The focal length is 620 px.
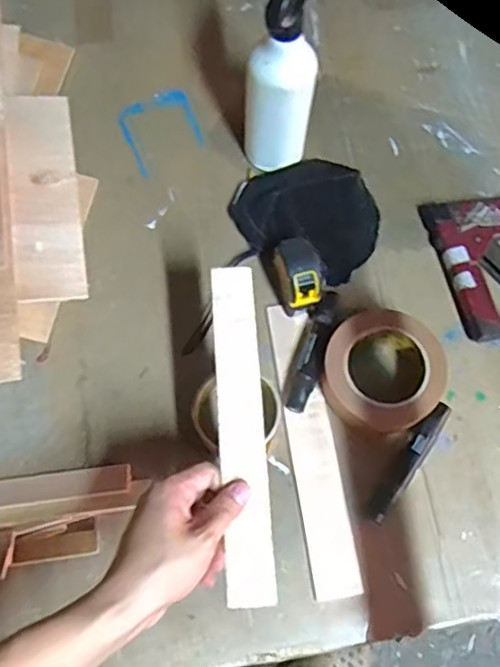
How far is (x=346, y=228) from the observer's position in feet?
2.251

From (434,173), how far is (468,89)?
13.5 cm

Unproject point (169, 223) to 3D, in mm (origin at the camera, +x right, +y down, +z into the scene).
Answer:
(-91, -124, 697)

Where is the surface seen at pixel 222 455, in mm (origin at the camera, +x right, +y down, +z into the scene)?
(-22, 96, 487)

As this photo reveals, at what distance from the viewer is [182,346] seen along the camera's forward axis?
63.2cm

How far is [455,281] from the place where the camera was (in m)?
0.658

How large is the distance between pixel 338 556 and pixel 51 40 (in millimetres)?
680

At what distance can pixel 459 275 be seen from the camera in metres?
0.658

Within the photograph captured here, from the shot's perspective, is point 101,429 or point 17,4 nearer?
point 101,429

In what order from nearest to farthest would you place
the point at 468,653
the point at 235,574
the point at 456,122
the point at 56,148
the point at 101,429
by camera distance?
the point at 235,574, the point at 101,429, the point at 56,148, the point at 456,122, the point at 468,653

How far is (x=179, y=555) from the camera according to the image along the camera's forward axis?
1.398 feet

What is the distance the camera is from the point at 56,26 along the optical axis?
30.59 inches

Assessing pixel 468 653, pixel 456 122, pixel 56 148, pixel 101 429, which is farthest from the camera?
pixel 468 653

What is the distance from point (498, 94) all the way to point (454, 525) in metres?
0.531

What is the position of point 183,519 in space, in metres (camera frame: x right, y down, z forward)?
(-0.048, 0.134, 0.445)

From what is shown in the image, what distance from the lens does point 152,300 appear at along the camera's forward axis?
66.1 cm

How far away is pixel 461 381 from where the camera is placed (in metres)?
0.638

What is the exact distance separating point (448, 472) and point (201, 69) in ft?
1.886

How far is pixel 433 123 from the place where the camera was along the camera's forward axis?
753 millimetres

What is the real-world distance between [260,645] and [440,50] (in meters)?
0.725

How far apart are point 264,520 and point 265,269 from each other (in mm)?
283

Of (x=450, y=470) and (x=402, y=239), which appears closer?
(x=450, y=470)

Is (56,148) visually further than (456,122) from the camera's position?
No
